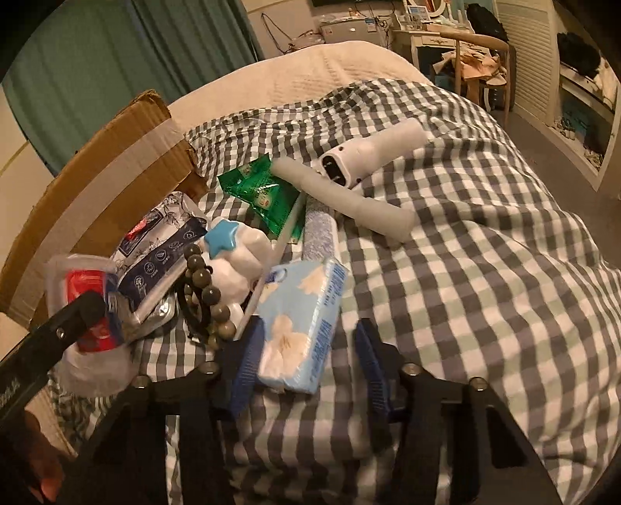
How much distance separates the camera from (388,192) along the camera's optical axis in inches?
7.14

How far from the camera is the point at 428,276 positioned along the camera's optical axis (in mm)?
124

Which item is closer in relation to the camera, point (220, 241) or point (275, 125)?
point (220, 241)

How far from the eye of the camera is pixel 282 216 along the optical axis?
8.04 inches

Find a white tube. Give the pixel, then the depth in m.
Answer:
(342, 198), 0.175 m

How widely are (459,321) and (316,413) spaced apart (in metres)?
0.084

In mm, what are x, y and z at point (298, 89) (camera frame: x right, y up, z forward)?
(-20, 282, 322)

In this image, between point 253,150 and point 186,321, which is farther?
point 253,150

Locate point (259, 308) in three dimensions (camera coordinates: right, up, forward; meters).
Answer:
(-0.030, -0.028, 0.138)

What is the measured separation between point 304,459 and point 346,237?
0.147 meters

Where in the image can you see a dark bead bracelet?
(202,288)

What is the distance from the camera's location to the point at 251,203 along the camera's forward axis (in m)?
0.199

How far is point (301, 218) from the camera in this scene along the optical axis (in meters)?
0.203

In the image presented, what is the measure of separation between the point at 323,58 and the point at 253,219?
0.361 metres

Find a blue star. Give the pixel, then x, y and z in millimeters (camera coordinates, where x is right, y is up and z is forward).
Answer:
[221, 237], at (-58, 15, 148)

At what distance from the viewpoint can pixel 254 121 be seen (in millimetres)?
309

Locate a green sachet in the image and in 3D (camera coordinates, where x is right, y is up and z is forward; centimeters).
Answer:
[264,194], at (-3.9, 5.6, 19.8)

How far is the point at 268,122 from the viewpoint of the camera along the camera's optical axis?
0.995 feet

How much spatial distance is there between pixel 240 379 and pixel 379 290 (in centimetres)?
8.9

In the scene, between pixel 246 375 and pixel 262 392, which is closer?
pixel 246 375

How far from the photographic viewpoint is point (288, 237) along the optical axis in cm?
19.4
